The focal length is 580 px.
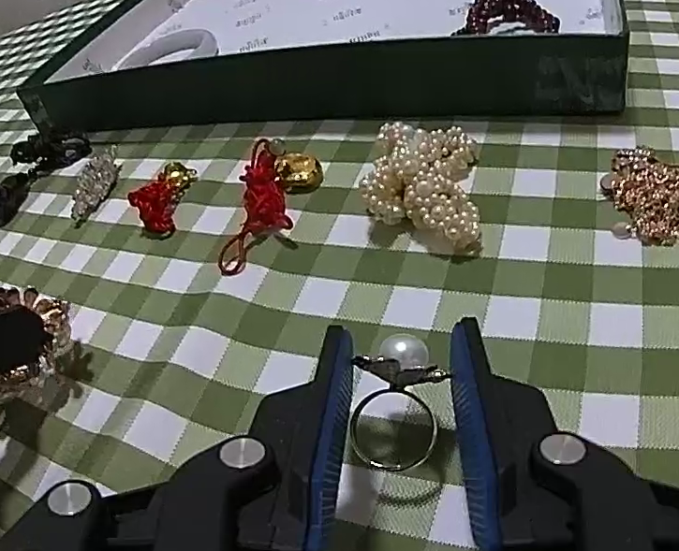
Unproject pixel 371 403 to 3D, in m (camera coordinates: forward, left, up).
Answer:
(0.146, -0.008, -0.033)

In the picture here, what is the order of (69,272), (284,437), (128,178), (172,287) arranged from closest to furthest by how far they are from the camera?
(284,437) → (172,287) → (69,272) → (128,178)

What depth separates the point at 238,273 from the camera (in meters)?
0.189

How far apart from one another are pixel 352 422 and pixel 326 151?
123mm

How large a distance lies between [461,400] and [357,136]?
15.5 cm

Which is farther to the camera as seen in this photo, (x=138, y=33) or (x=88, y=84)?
(x=138, y=33)

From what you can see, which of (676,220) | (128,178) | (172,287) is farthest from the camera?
(128,178)

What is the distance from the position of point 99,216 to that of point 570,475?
224 mm

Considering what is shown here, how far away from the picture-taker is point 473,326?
0.115m

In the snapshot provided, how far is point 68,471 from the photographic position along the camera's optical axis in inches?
5.99

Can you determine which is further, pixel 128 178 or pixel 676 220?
pixel 128 178

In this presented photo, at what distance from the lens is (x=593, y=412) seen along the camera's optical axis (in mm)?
127

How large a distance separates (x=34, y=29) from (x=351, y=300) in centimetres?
61.0

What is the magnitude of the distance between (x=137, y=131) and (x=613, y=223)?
0.237 meters

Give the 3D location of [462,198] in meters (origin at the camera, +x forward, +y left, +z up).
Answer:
(0.175, -0.038, 0.024)

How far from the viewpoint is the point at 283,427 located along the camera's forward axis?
0.293 ft

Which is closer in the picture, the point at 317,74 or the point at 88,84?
the point at 317,74

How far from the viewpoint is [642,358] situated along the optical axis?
0.131 meters

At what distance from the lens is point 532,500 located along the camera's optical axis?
70mm

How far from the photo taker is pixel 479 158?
0.202m

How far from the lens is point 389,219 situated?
7.15 inches

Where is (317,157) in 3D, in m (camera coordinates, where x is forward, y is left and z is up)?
(0.226, 0.009, 0.047)

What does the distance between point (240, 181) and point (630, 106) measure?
0.158m
